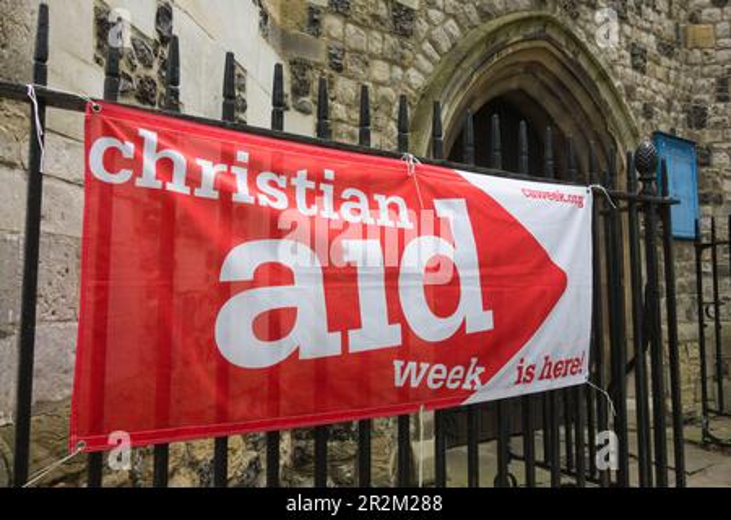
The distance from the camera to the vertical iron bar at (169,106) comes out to 6.4 ft.
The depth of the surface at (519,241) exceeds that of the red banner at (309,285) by 1.4 ft.
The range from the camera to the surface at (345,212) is 6.9 ft.
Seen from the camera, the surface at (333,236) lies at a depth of 6.8 ft.
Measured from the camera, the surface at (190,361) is 6.2 ft away.
